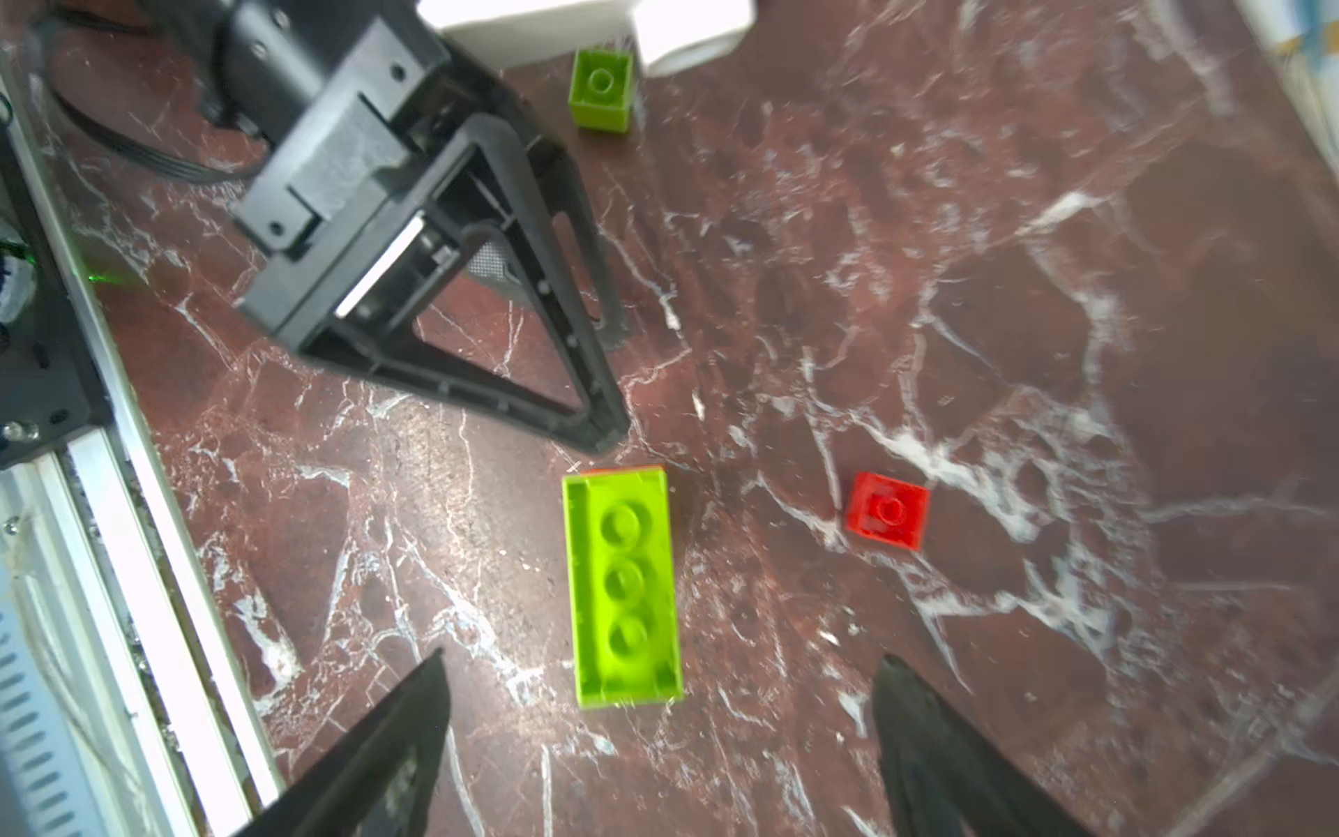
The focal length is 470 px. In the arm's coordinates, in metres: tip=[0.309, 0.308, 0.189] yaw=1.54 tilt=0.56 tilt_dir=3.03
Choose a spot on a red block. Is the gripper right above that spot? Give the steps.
Red block: pixel (890, 503)
Spot straight below the gripper: (653, 601)
Offset right in the image: about 0.131 m
Offset up in the image: about 0.020 m
Image right, in the arm's axes = (cos(yaw), sin(yaw)) = (cos(1.54), sin(1.54)) = (0.031, 1.000)
Image up, in the arm's axes = (-sin(yaw), cos(yaw)) = (-1.000, 0.031)
Move = offset right * image right + offset up * image up = 0.131 * (0.031, 1.000) + 0.020 * (-1.000, 0.031) = (-0.016, 0.132) m
Goal = tip + move = (0.309, 0.308) + (-0.016, 0.132) = (0.293, 0.440) m
Distance to move = sqrt((-0.016)^2 + 0.132^2) = 0.133 m
Lined up (within 0.02 m)? 0.133 >= 0.02, so no
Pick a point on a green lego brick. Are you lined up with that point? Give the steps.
Green lego brick: pixel (616, 503)
Spot straight below the gripper: (653, 601)
Offset right in the image: about -0.012 m
Offset up in the image: about 0.029 m
Image right, in the arm's axes = (cos(yaw), sin(yaw)) = (cos(1.54), sin(1.54)) = (0.031, 1.000)
Image up, in the arm's axes = (-sin(yaw), cos(yaw)) = (-1.000, 0.031)
Move = offset right * image right + offset up * image up = -0.012 * (0.031, 1.000) + 0.029 * (-1.000, 0.031) = (-0.029, -0.011) m
Goal = tip + move = (0.309, 0.308) + (-0.029, -0.011) = (0.280, 0.297) m
Distance to move = sqrt((-0.029)^2 + (-0.011)^2) = 0.031 m
Lined up (within 0.02 m)? 0.031 >= 0.02, so no
